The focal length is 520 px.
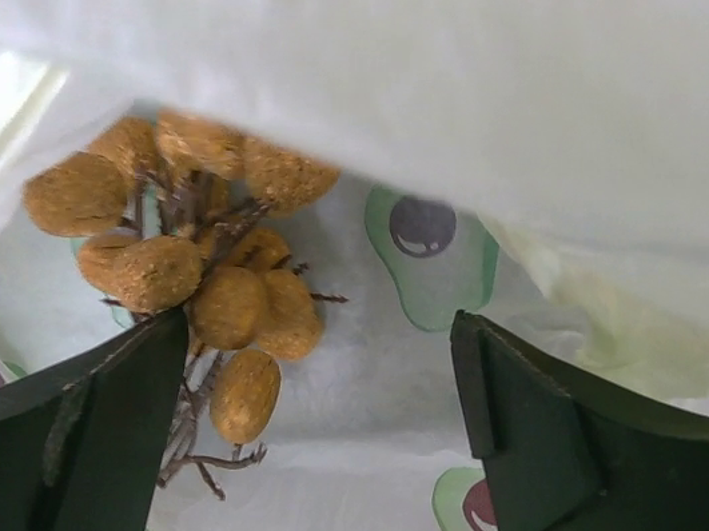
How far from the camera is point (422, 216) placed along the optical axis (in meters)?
0.182

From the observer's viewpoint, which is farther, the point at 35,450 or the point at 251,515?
the point at 251,515

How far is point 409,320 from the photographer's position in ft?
0.615

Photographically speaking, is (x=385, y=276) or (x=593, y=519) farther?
(x=385, y=276)

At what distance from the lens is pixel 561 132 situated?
169mm

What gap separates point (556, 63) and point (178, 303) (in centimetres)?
13.7

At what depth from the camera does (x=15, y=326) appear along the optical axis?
21.6 centimetres

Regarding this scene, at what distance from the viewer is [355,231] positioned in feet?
0.611

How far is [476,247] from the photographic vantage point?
0.181 m

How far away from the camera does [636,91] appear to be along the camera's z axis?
6.45 inches

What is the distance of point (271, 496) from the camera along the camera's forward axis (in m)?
0.206

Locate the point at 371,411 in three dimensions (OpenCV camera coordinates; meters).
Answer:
(0.006, 0.054, 0.194)

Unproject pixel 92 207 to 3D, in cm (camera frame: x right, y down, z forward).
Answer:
(-7.6, -1.7, 14.8)

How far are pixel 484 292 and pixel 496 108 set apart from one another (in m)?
0.061

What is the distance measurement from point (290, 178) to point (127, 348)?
0.070m

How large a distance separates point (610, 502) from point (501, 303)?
0.113m
